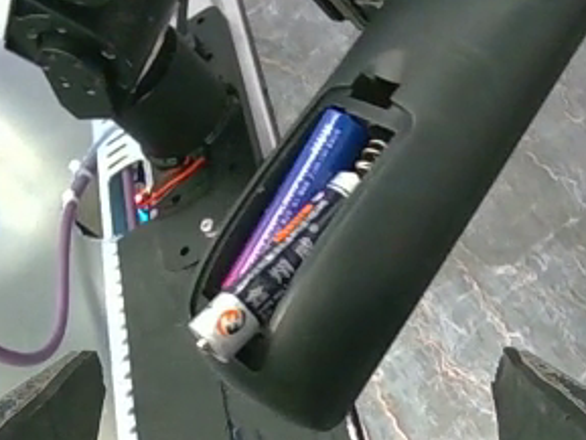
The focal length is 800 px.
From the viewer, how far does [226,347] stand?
0.146m

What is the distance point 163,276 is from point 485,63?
1.071 ft

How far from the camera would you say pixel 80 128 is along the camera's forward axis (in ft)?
1.883

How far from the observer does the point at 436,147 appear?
14.4 cm

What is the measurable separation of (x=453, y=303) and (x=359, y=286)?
0.223 m

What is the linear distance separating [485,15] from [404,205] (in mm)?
39

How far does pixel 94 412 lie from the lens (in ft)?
0.474

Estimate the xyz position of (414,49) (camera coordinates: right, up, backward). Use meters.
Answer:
(0.023, 0.032, -0.153)

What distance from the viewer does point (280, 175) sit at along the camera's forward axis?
6.22 inches

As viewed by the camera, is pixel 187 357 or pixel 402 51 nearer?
pixel 402 51

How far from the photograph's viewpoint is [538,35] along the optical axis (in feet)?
0.477

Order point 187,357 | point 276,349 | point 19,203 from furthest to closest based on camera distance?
point 19,203, point 187,357, point 276,349

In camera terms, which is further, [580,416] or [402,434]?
[402,434]

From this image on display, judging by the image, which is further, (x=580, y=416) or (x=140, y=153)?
(x=140, y=153)

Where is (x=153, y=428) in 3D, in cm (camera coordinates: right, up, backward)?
(-7.1, -10.7, -40.1)

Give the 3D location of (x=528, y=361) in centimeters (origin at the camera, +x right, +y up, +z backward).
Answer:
(4.0, -2.4, -13.4)

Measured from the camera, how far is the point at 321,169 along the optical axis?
152mm

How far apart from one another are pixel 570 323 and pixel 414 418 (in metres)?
0.077

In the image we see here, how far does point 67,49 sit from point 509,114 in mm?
284

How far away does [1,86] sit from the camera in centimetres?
66.3

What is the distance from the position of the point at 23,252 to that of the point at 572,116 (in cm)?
35.9

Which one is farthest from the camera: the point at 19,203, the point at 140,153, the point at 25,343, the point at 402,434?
the point at 19,203

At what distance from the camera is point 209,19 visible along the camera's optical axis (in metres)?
0.543
